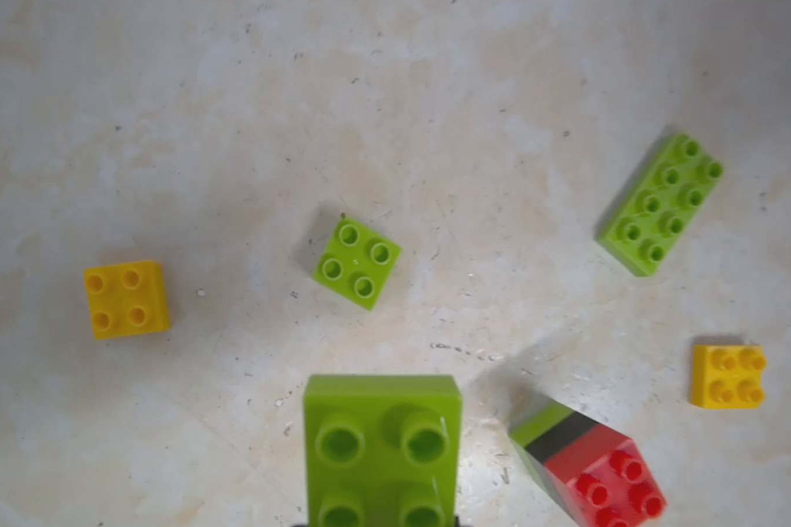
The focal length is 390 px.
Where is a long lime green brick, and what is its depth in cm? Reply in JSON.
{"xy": [680, 177], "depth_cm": 19.0}
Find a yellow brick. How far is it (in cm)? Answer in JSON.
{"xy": [126, 291], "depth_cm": 17.8}
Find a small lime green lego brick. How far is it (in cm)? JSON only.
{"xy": [358, 260], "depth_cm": 17.6}
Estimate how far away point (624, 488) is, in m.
0.156
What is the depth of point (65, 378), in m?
0.188
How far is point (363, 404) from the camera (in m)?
0.072
